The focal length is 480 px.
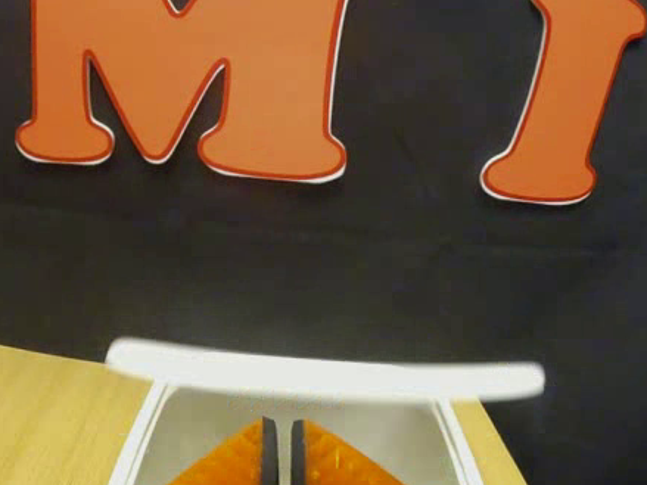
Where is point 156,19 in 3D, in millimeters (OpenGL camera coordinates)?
(-146, 228, -364)

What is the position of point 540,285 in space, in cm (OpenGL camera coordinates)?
(28.6, -6.5, -57.6)

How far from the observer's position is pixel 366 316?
58.5 cm

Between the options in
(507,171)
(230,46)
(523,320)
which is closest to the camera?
(230,46)

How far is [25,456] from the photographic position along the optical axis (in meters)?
0.429

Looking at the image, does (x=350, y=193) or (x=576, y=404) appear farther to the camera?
(x=576, y=404)

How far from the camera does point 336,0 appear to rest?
37.0 centimetres

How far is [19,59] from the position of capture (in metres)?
0.369

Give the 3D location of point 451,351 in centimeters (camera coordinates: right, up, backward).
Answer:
(18.2, -17.3, -63.4)

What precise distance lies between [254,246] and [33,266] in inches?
11.41

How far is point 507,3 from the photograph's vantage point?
0.383 meters

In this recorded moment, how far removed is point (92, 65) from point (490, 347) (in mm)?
634

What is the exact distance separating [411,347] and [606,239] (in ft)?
1.018

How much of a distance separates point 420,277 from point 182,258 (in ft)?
0.917

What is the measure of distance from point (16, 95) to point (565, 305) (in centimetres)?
74.0

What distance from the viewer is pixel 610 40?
0.405m

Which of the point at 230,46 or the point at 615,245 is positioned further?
the point at 615,245

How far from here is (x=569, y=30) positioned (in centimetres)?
39.8

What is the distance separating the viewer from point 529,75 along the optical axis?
426 mm

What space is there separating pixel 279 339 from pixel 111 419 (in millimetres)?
255

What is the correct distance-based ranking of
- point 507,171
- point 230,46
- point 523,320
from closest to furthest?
point 230,46
point 507,171
point 523,320

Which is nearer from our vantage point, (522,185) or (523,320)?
(522,185)

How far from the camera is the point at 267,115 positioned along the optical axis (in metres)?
0.429
